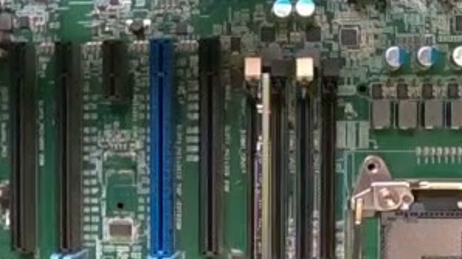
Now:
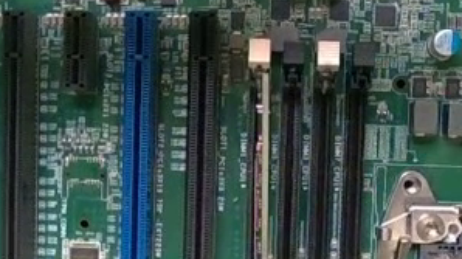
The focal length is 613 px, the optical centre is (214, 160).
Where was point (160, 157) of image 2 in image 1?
[178, 151]
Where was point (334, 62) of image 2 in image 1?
[309, 74]
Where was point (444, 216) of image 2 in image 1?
[398, 189]
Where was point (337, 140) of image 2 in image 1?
[314, 133]
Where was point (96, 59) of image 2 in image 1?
[127, 76]
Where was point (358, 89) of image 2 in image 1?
[329, 93]
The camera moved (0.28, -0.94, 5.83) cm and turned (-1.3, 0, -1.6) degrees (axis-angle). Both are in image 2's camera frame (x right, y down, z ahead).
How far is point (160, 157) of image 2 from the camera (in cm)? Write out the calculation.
In image 1: (178, 151)
Lens distortion: small
With the camera's turn undone = (178, 151) rotated by (1.3, 0, 1.6) degrees = (178, 136)
Shift in y = 136 - 157 = -21 px
Pixels from centre = 136 - 160 = -24 px
Depth = (focal length * move down - pixels from centre * move ahead) / shift = (613 * (-0.94) - (-24) * 5.83) / (-21) = (-576.22 - (-139.92)) / (-21) = -436.3 / (-21) = 20.8 cm
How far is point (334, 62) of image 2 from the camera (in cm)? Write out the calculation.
In image 1: (309, 74)
Lens distortion: small
With the camera's turn undone = (309, 74) rotated by (1.3, 0, 1.6) degrees = (312, 62)
Shift in x = 312 - 334 = -22 px
Pixels from centre = 312 - 214 = 98 px
Depth = (focal length * move right - pixels from centre * move ahead) / shift = (613 * 0.28 - 98 * 5.83) / (-22) = (171.64 - 571.34) / (-22) = -399.7 / (-22) = 18.2 cm
